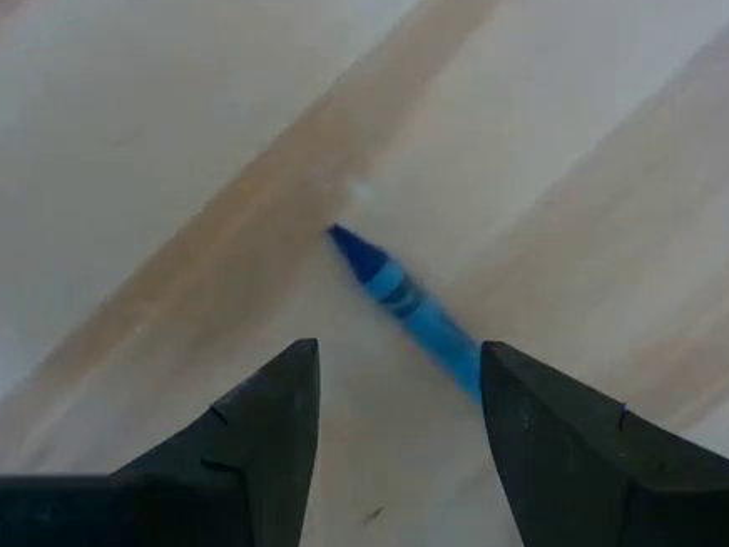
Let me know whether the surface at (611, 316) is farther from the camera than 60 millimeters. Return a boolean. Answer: True
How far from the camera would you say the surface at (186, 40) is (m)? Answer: 0.096
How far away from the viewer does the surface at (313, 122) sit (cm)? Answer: 10.4
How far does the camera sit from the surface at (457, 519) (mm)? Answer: 141
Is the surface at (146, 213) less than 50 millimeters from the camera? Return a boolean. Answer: False
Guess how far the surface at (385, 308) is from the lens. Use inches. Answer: 4.6
